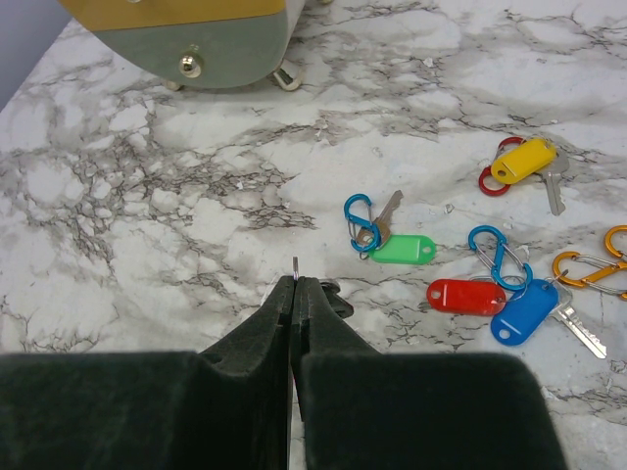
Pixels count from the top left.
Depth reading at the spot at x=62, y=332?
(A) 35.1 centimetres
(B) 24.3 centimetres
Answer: (A)
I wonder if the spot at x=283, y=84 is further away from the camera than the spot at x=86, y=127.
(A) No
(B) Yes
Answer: (A)
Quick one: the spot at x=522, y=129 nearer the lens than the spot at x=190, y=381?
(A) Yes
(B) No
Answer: (B)
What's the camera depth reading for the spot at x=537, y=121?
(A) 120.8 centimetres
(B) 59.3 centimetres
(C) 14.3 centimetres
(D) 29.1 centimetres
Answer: (D)
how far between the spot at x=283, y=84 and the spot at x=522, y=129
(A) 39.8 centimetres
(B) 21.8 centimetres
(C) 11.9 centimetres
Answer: (B)
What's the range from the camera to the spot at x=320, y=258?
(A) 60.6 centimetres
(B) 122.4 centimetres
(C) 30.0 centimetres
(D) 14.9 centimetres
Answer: (C)
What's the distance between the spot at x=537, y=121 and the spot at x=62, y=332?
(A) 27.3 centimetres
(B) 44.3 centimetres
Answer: (B)
